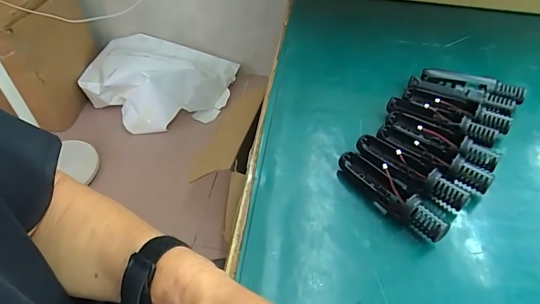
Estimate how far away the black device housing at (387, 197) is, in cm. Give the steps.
Endpoints: (339, 158), (443, 236)
Actual size: about 13.5 cm
Size in pixels = sqrt((443 - 339)^2 + (236 - 158)^2) = 130 px
Focal length: about 360 px
Distance = focal length * actual size / size in pixels = 360 * 13.5 / 130 = 37.4 cm
